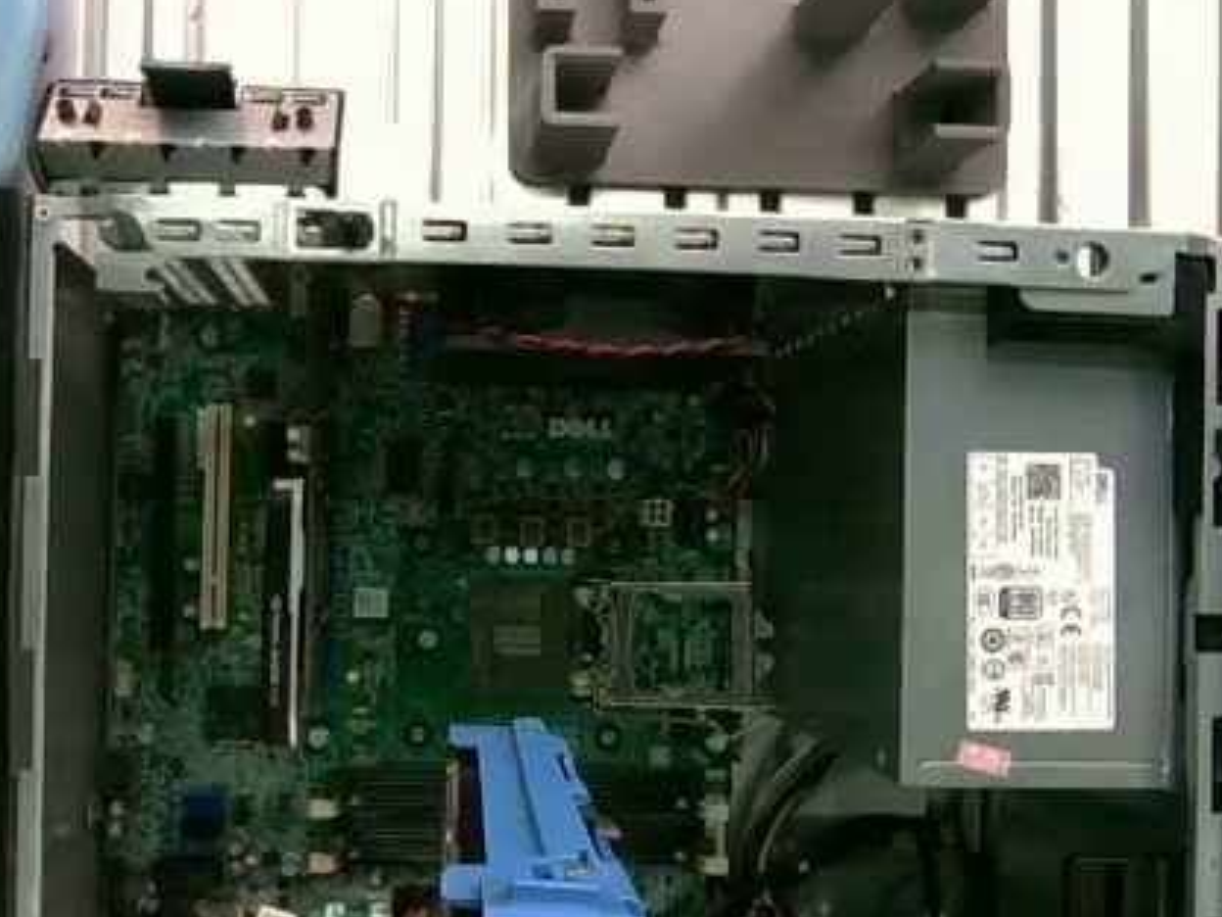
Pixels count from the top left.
[request] Compare the true physical dimensions of the grey power box seen at 976,527 and the white sticker seen at 1041,506. Which is smaller?
[reply] The white sticker
[request] Does the white sticker seen at 1041,506 need to be pushed right or left to be horizontally centred in the photo?
[reply] Left
[request] Give the horizontal direction the grey power box seen at 976,527 has to move in to be centred in the image.
[reply] Left
